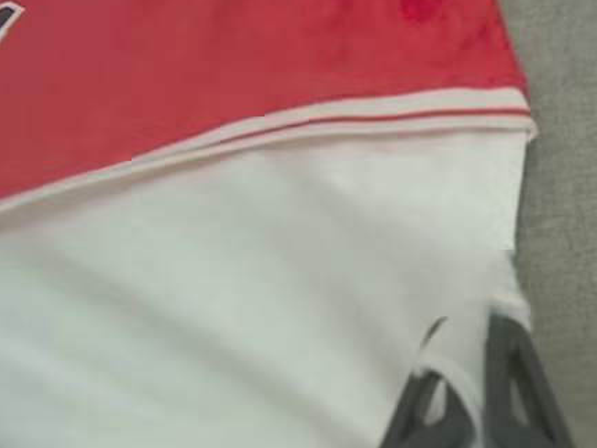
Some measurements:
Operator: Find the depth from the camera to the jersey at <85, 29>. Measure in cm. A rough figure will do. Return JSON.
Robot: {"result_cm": 24}
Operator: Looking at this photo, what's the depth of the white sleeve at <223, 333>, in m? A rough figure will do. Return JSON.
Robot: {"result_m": 0.18}
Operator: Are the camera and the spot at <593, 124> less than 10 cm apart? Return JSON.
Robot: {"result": false}
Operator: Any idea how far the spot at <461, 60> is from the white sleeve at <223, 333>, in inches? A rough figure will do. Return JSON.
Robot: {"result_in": 4}
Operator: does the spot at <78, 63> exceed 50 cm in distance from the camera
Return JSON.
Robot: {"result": false}
